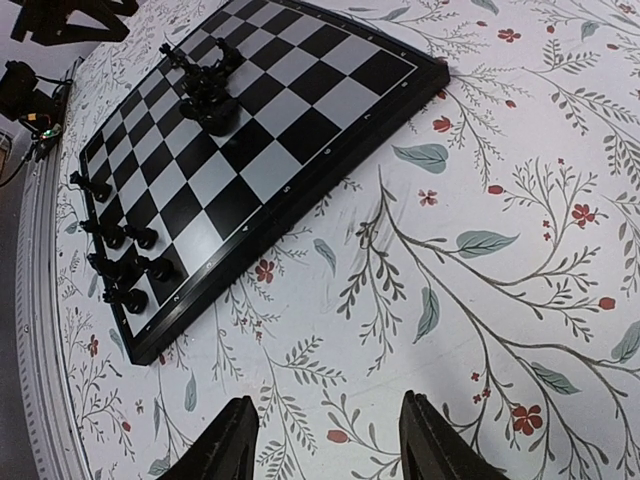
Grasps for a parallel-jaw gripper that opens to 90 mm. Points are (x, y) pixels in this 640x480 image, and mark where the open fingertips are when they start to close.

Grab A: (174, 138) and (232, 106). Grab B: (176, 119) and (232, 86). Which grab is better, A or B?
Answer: B

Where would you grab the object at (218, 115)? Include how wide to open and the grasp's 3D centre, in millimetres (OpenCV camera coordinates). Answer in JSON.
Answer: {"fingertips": [[175, 105], [238, 80]], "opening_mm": 66, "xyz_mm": [-94, -116, 248]}

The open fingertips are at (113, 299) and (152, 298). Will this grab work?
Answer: Yes

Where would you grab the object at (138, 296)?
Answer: [[123, 320], [140, 283]]

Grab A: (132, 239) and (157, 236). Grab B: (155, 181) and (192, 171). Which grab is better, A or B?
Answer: A

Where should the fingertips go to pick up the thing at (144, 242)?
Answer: [[128, 240], [161, 236]]

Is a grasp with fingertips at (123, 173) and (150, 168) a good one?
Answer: No

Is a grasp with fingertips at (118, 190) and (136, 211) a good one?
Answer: No

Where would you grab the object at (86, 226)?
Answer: [[93, 243], [128, 225]]

